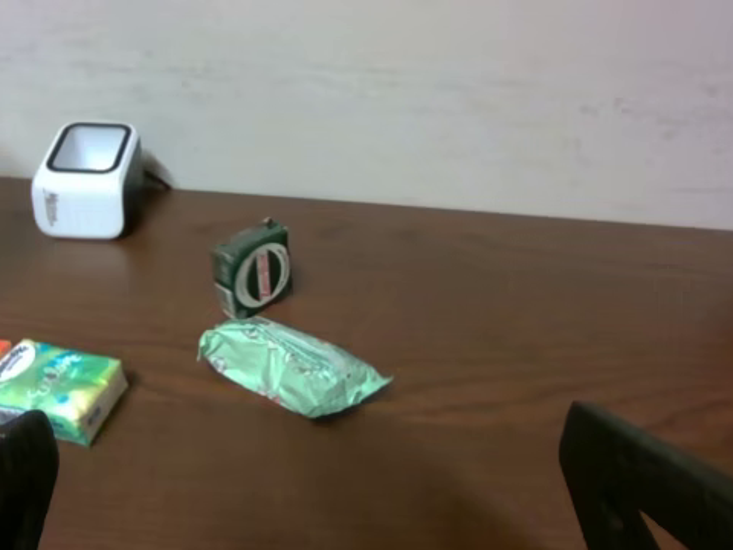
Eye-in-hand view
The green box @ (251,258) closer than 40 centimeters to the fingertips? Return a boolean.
True
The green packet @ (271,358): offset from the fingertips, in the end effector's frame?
Left: 1.9 centimeters, down: 10.8 centimeters, forward: 19.0 centimeters
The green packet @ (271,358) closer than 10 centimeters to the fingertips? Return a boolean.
False
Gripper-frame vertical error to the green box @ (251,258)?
Down: 7.4 centimeters
